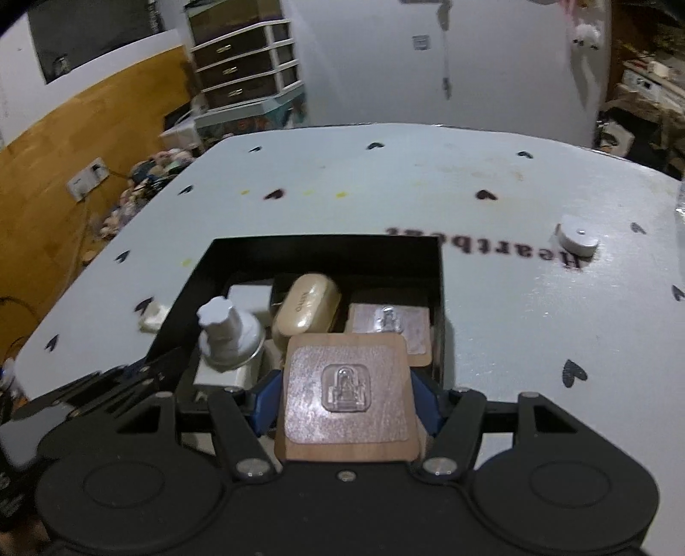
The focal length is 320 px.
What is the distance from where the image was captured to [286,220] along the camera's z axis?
1.241 ft

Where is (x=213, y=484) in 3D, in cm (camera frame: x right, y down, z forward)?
(-2.5, 3.4, 4.7)

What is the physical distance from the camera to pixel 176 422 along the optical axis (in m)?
0.072

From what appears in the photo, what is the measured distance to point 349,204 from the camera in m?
0.381

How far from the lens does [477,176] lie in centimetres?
39.0

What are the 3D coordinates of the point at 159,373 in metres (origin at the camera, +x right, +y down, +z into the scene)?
(-0.134, 0.054, 0.192)

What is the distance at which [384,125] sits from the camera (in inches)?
21.57

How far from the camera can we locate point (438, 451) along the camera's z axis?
0.061 meters

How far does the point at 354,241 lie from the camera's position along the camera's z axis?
0.237 metres

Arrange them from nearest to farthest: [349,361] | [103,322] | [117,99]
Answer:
[349,361], [103,322], [117,99]

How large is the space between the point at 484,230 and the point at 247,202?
31.7 cm

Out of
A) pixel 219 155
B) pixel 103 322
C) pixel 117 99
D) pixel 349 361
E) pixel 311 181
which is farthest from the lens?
pixel 117 99

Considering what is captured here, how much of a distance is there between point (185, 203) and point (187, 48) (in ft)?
3.726

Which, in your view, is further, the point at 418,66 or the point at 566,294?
the point at 418,66

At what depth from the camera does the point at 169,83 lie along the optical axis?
950mm

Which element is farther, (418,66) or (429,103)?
(429,103)

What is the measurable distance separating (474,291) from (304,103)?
112.8cm

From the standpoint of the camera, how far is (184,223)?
16.69 inches

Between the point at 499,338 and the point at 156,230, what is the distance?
1.602 ft

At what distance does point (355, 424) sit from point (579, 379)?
20.1 centimetres

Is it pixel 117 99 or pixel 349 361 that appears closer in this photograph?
pixel 349 361

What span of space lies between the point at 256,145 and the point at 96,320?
453mm

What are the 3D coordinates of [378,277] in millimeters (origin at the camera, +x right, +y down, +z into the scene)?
(23, -15, 259)
